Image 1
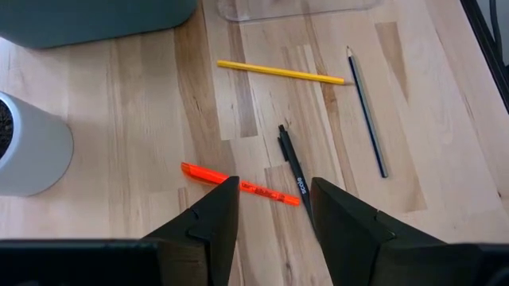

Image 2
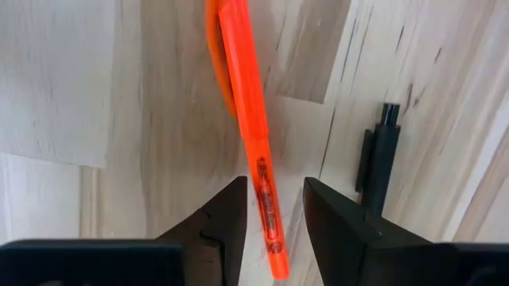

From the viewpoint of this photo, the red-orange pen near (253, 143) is 10 cm away.
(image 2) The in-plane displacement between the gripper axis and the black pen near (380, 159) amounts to 4 cm to the right and 1 cm up.
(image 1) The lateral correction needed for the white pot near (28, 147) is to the left.
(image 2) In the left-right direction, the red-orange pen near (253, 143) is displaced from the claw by 1 cm to the left.
